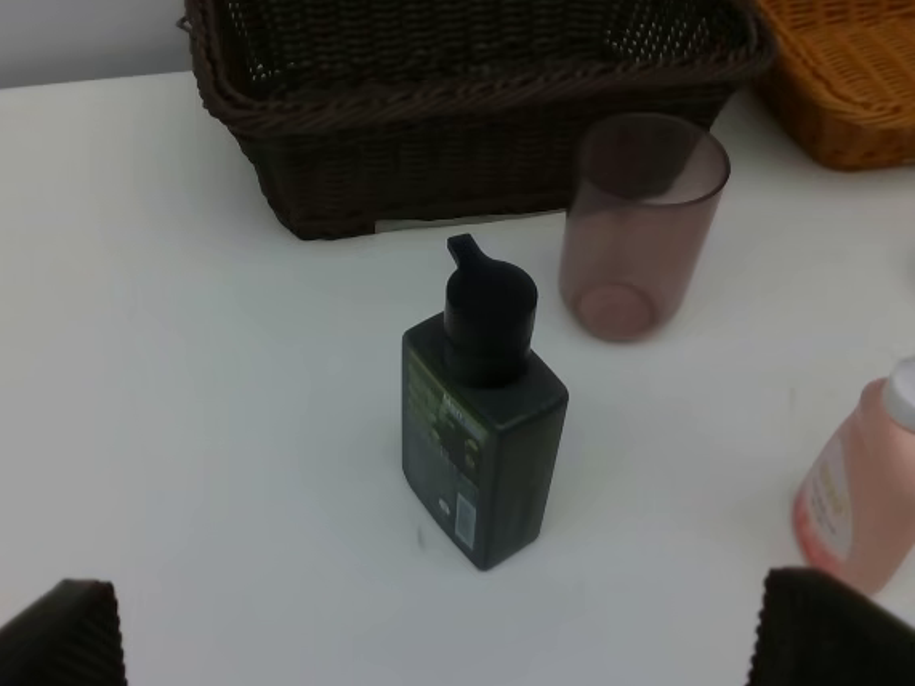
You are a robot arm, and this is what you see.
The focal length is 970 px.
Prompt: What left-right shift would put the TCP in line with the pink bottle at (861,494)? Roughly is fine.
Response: 17 centimeters right.

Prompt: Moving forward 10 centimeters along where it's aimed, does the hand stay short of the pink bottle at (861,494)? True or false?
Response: true

